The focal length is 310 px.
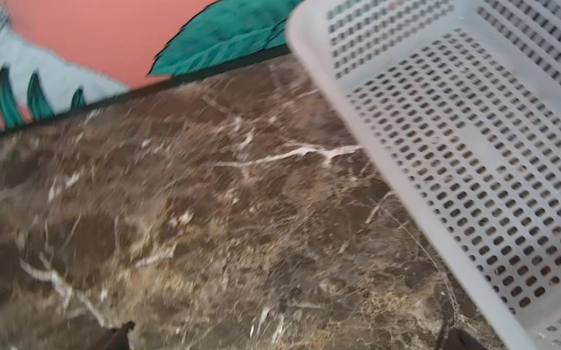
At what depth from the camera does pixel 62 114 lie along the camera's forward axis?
1.380 feet

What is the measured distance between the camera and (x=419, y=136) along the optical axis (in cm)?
33.6

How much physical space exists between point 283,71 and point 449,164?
221 millimetres

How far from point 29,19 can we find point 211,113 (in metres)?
0.21

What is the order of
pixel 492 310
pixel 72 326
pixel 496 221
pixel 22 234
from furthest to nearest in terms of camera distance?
1. pixel 22 234
2. pixel 72 326
3. pixel 496 221
4. pixel 492 310

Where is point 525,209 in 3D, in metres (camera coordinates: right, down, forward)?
(0.235, 0.030, 0.296)

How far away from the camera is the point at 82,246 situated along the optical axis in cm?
35.1

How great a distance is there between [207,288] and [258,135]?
0.548 ft

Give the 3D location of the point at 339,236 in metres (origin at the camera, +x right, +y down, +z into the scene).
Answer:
(0.061, 0.059, 0.317)

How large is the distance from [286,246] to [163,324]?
0.14 m

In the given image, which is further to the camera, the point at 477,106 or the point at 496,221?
the point at 477,106

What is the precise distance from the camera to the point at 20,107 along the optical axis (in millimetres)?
427

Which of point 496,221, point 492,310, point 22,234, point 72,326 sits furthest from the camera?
point 22,234

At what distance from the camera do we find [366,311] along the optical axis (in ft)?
0.95

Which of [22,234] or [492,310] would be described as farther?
[22,234]

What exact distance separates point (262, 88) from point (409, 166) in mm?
197

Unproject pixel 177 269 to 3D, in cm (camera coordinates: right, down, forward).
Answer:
(-10.8, 9.2, 32.8)

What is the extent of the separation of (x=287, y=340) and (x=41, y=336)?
25.3 cm

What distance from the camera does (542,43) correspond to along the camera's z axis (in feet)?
1.05

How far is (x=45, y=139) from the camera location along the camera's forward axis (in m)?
0.41

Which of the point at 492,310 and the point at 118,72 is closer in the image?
the point at 492,310

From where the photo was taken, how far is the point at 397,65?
0.37 metres

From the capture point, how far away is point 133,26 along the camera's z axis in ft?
1.17
